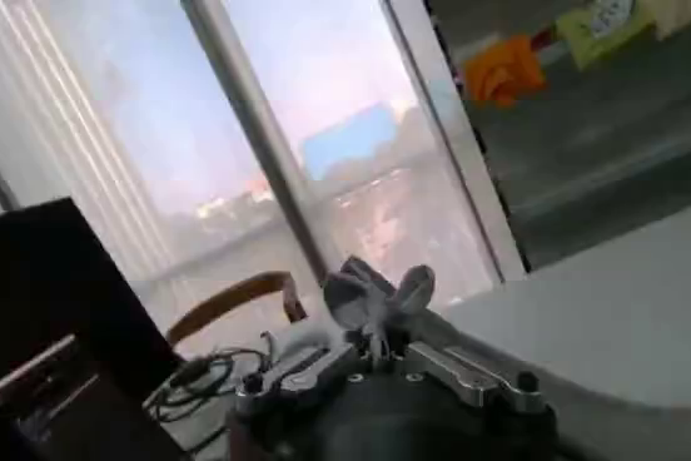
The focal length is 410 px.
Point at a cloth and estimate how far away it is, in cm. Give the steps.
Pixel: (505, 75)
Edge pixels: (492, 46), (513, 103)
Span in pixels = sqrt((513 - 492)^2 + (103 - 46)^2) = 61 px
Actual span ≈ 15.6 cm
Depth = focal length * actual span / span in pixels = 410 * 15.6 / 61 = 104.9 cm
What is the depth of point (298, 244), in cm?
185.6
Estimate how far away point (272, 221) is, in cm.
184.3
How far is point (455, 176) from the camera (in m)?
1.673
